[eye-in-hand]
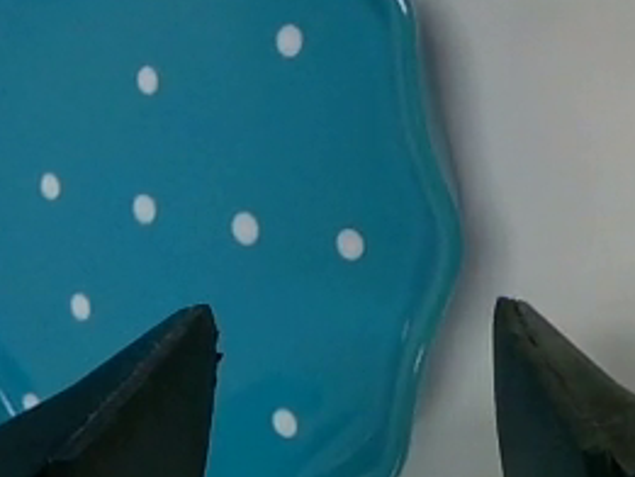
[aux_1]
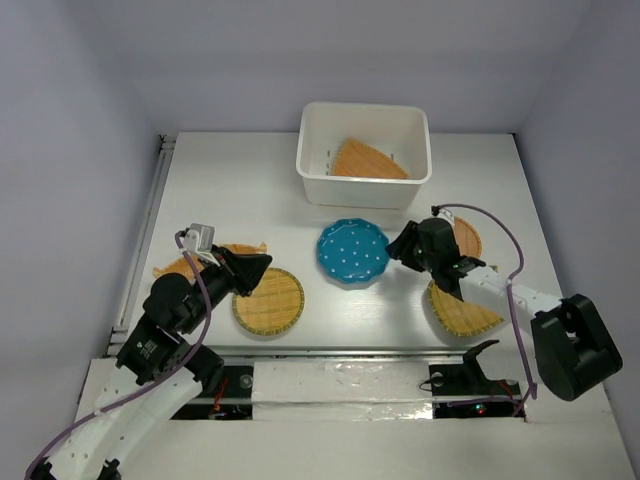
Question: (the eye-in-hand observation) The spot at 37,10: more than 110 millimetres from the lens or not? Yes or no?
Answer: yes

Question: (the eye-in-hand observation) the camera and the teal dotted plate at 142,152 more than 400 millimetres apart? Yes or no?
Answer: no

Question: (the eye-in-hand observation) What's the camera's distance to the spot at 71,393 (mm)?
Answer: 111 millimetres

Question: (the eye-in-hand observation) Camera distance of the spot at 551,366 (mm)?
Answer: 113 millimetres

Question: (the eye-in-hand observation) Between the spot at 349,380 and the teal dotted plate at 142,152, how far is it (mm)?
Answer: 80 millimetres

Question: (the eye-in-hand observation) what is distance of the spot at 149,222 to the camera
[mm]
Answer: 247 millimetres

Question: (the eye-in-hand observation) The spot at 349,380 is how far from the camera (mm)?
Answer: 216 millimetres

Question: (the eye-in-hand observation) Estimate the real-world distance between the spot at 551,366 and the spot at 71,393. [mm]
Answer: 55 millimetres

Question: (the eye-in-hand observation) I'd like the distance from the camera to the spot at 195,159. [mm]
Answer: 235 millimetres

